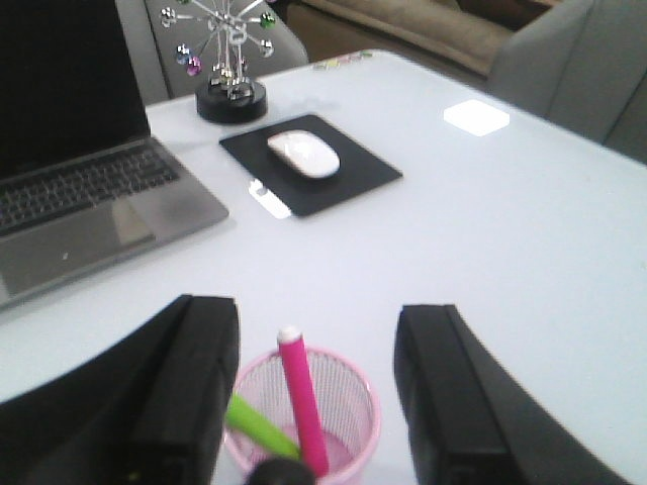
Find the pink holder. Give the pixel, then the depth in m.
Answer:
[344,389], 0.307 m

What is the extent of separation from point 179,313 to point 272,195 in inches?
19.19

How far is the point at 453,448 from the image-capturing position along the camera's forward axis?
0.244 ft

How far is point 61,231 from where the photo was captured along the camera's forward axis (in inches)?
20.14

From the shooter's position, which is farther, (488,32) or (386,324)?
(488,32)

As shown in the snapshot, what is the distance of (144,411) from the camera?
0.082 metres

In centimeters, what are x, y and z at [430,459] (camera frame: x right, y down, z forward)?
(1.8, 4.0, 8.3)

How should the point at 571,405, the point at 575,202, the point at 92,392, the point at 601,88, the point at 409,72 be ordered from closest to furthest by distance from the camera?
the point at 92,392
the point at 571,405
the point at 575,202
the point at 409,72
the point at 601,88

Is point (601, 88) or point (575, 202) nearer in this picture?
point (575, 202)

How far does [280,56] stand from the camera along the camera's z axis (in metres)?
0.914

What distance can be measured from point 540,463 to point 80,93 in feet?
2.091

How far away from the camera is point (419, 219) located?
56.6 cm

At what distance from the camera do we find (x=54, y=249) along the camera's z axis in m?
0.492

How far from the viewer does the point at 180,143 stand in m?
0.670

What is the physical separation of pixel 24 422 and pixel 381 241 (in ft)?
1.569

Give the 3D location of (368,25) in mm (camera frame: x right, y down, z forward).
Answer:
(128, -563, 1442)

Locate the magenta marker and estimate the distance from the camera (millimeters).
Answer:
[303, 399], 299 millimeters

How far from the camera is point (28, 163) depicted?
1.932 ft

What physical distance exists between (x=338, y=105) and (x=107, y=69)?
1.086ft
